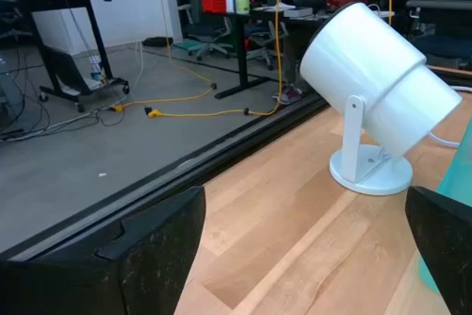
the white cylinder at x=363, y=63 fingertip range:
229 mm.
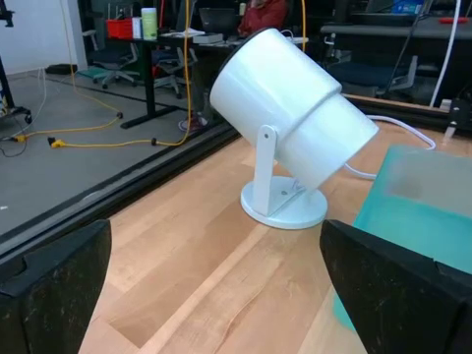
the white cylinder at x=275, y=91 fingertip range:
229 mm.
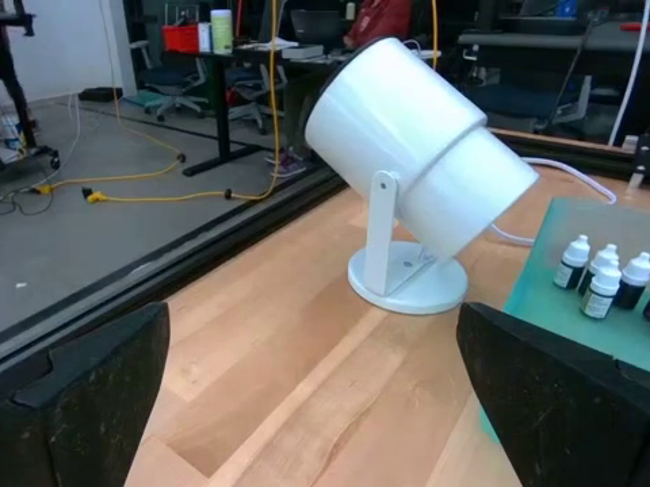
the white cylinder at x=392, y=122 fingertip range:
230 mm.
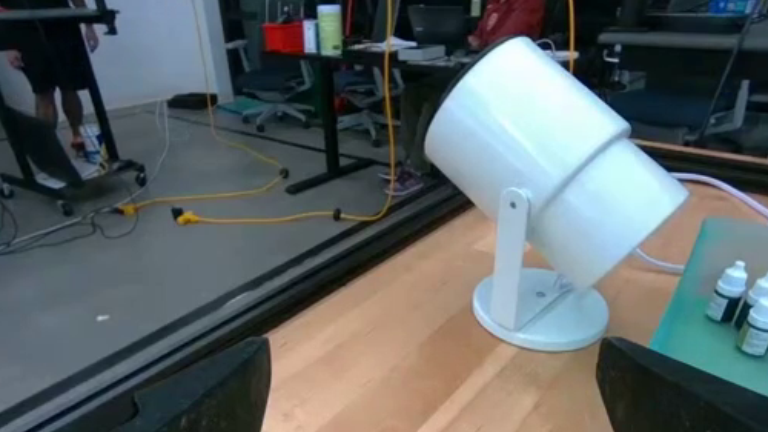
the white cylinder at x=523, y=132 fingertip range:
230 mm.
